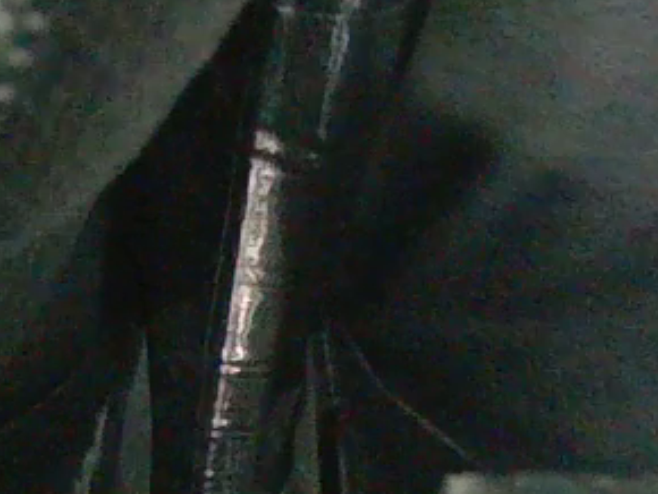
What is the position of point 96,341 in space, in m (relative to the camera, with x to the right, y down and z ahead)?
(-0.034, 0.014, 0.128)

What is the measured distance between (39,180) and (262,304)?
5.6cm

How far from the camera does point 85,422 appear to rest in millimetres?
97

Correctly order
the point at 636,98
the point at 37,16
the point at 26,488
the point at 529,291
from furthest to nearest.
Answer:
the point at 529,291, the point at 636,98, the point at 26,488, the point at 37,16

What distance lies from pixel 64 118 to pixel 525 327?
0.087 metres

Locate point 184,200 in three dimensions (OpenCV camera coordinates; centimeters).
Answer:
(-2.0, -0.6, 12.1)

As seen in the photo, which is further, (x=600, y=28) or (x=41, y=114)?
(x=600, y=28)

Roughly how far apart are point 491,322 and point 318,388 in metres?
0.029

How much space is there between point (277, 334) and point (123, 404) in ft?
0.081

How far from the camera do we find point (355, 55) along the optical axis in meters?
0.107

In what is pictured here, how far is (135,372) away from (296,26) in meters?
0.051

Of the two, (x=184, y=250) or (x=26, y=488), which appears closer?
(x=26, y=488)

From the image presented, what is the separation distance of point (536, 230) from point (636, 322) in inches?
0.72

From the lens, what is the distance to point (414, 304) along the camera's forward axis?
0.487 ft

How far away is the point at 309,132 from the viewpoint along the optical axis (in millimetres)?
111

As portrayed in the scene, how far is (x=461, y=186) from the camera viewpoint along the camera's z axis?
0.135 metres

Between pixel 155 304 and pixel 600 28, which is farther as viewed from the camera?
pixel 155 304

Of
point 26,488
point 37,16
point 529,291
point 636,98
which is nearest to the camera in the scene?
point 37,16

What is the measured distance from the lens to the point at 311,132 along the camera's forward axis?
11.1 centimetres

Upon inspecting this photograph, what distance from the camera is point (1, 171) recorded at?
0.066 metres

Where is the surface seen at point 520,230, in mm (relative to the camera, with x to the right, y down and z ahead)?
(27, -3, 129)

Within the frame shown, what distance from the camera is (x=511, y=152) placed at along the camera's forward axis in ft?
0.416

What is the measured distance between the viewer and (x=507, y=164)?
0.128 metres
